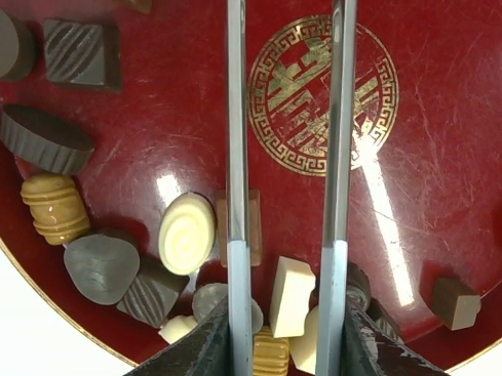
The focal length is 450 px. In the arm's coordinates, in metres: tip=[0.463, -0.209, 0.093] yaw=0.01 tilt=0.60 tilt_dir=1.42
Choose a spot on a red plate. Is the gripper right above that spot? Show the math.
Red plate: pixel (484, 70)
Where the gripper would land: (272, 239)
Error right in the image ≈ 0.100 m
Error up in the image ≈ 0.079 m
Image right, in the arm's axes = (cos(yaw), sin(yaw)) = (cos(0.01), sin(0.01)) = (1.000, 0.010)
Image up, in the arm's axes = (-sin(yaw), cos(yaw)) = (-0.010, 1.000)
Move = error right × image right + error up × image up = 0.100 × (1.000, 0.010) + 0.079 × (-0.010, 1.000) = (0.099, 0.080) m
Goal = tip + move = (0.463, -0.209) + (0.099, 0.080) = (0.562, -0.129) m
Distance to move = √(0.099² + 0.080²) = 0.127 m
Lined up (within 0.02 m)? 0.127 ≥ 0.02, so no
